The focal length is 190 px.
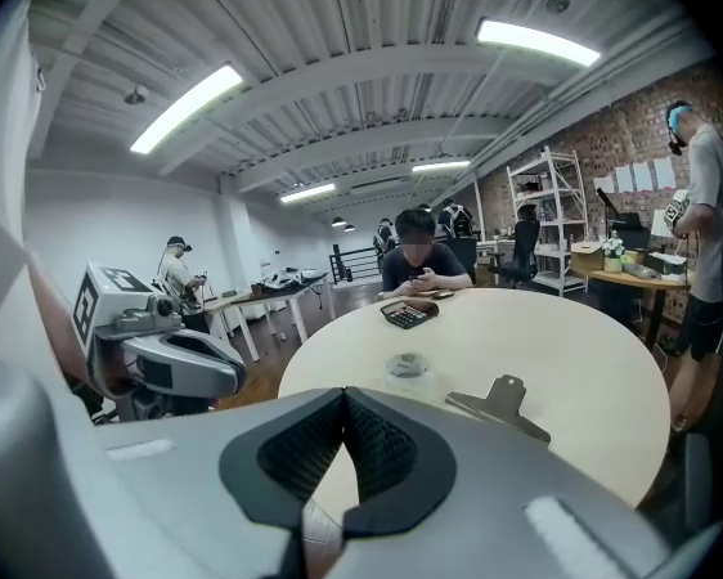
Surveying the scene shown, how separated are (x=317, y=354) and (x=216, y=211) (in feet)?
12.260

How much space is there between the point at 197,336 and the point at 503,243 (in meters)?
4.000

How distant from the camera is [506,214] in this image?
11.536 feet

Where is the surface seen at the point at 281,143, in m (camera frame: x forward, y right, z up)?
(2.549, -1.256, 2.384)

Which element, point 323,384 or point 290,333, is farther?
point 290,333

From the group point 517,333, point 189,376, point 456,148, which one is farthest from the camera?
point 456,148

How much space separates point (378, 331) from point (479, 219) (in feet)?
17.353

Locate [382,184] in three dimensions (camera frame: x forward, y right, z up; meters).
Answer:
(4.790, 0.593, 2.770)

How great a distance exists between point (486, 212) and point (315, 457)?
18.130 ft

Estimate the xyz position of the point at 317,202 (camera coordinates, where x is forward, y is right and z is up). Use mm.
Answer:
(4917, -1176, 2368)

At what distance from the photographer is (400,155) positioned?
383.3 cm

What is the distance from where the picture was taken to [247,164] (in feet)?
9.232

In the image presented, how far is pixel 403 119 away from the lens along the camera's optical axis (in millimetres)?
2507

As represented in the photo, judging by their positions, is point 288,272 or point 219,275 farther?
point 219,275

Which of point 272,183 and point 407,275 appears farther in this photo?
point 272,183

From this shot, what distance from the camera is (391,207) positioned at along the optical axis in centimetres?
493.9

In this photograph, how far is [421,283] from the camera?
86.1cm

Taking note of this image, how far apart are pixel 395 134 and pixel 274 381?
3.791 metres

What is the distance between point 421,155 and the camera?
389.4 centimetres

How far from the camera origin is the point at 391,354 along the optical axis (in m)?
0.493

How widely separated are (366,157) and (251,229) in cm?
290.5

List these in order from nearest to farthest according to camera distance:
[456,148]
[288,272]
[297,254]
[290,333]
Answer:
[288,272]
[290,333]
[456,148]
[297,254]

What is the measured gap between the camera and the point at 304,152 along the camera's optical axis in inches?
111.17
